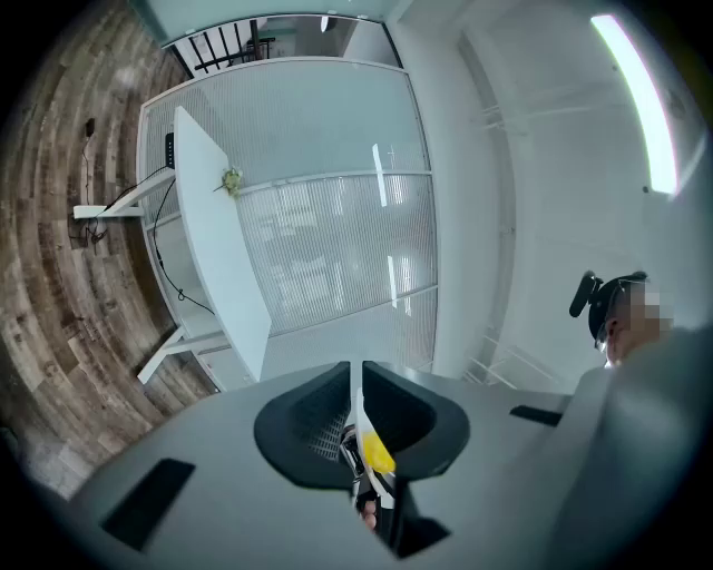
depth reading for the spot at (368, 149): 1.0 m
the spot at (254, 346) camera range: 0.7 m
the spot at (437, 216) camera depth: 1.3 m
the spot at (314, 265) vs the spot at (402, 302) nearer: the spot at (314, 265)
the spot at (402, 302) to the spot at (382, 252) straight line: 0.5 m
